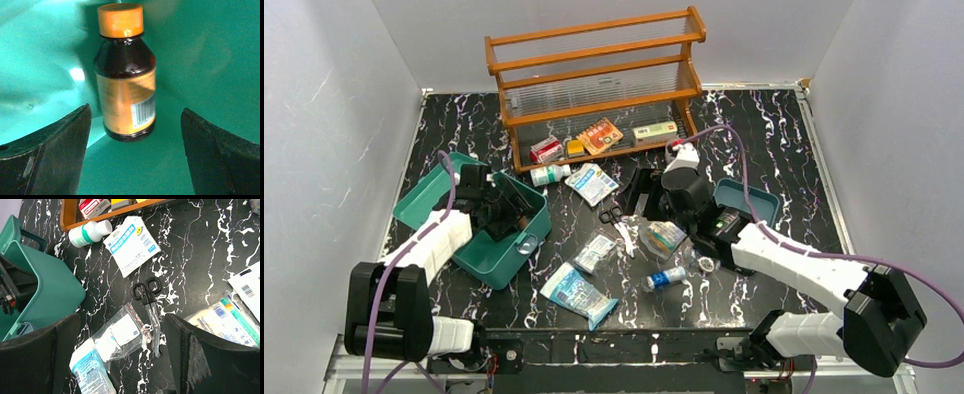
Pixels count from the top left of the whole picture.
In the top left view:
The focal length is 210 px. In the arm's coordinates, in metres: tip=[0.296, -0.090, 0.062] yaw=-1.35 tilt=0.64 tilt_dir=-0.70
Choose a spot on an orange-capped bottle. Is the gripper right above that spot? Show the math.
Orange-capped bottle: pixel (125, 83)
Spot straight below the gripper: (134, 110)
Offset right in the picture ≈ -0.005 m
Offset up in the picture ≈ 0.023 m
Picture right, in the arm's axes = (cos(yaw), sin(yaw)) = (cos(-1.35), sin(-1.35)) = (0.219, -0.976)
Picture up, in the arm's axes = (-sin(yaw), cos(yaw)) = (0.976, 0.219)
Move = offset right · picture right + offset up · picture up = -0.005 · (0.219, -0.976) + 0.023 · (0.976, 0.219) = (0.021, 0.010) m
New position = tip + move = (0.296, -0.090) + (0.021, 0.010) = (0.317, -0.080) m
Length of the move = √(0.021² + 0.010²) = 0.023 m
Lined up (within 0.02 m)? 0.023 ≥ 0.02, so no
